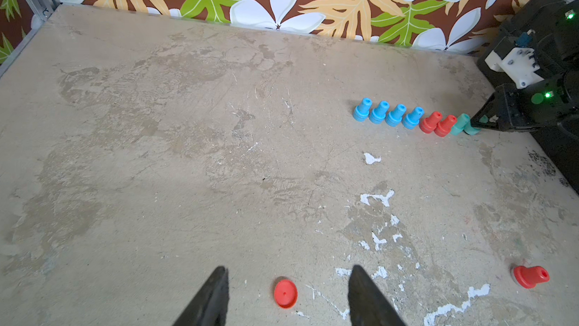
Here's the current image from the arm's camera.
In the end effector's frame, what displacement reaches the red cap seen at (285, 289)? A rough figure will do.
Left by 6 millimetres, down by 171 millimetres, forward by 110 millimetres
